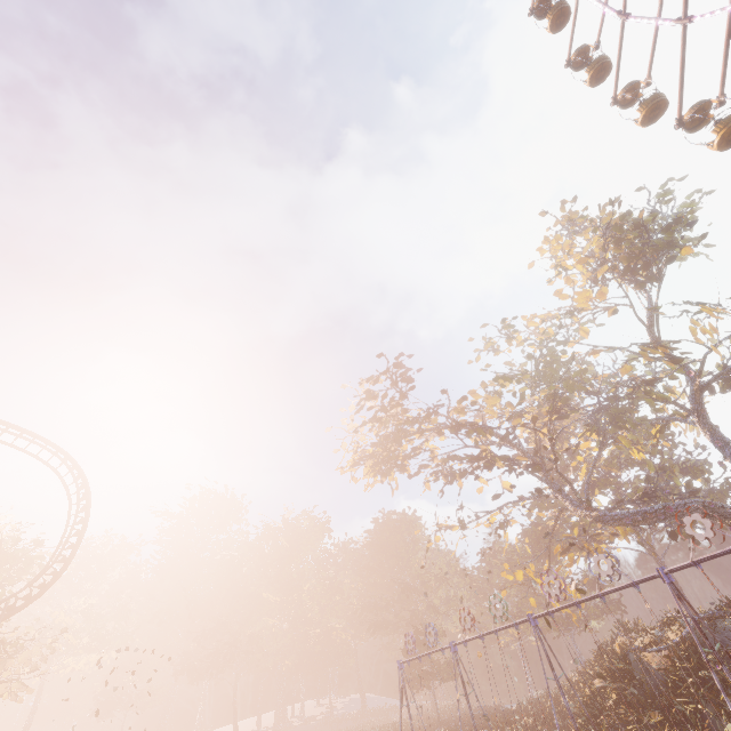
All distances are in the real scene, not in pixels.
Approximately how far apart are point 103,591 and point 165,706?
2139cm

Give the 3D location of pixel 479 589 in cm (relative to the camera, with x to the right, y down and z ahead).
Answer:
(1972, 3894, 6341)

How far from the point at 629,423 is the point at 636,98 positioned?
19.9 m

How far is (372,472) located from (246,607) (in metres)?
44.2

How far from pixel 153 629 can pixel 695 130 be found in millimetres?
88433

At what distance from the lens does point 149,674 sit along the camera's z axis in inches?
2303

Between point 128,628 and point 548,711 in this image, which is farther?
point 128,628

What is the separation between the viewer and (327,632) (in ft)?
249

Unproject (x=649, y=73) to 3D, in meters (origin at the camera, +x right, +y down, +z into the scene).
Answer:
(17.33, -17.82, 22.31)

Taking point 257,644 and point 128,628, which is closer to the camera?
point 257,644

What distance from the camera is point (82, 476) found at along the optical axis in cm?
2827

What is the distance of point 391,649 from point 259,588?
3097cm

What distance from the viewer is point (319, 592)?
231 ft

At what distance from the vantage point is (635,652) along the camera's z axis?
59.6 ft

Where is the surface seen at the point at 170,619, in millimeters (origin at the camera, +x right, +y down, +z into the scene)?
(-31802, 41501, 59688)

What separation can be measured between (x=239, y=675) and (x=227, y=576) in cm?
1731

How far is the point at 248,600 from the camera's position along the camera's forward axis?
62062 millimetres

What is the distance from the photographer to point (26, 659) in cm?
2958

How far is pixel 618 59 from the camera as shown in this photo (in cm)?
2136

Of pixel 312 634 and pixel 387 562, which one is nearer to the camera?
pixel 387 562

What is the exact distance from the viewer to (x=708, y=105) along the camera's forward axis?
19.1 meters

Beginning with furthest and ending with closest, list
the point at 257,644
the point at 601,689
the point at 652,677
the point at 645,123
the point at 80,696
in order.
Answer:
the point at 80,696, the point at 257,644, the point at 645,123, the point at 601,689, the point at 652,677

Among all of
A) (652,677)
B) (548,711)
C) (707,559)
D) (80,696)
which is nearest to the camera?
(707,559)
